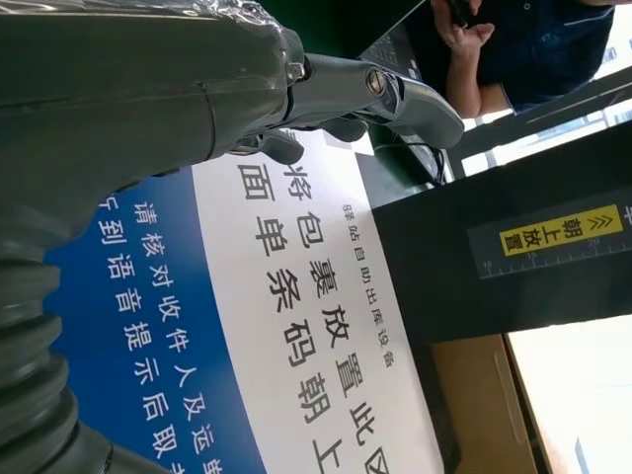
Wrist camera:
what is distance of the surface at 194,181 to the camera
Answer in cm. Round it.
29 centimetres or so.
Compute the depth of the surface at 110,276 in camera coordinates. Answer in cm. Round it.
Somewhere near 22 centimetres.
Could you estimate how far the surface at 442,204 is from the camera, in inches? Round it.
Close to 16 inches.
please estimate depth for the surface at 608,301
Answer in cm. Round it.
About 33 centimetres from the camera.
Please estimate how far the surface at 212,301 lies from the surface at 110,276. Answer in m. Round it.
Approximately 0.07 metres.
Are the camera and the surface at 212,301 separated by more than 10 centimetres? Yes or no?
yes
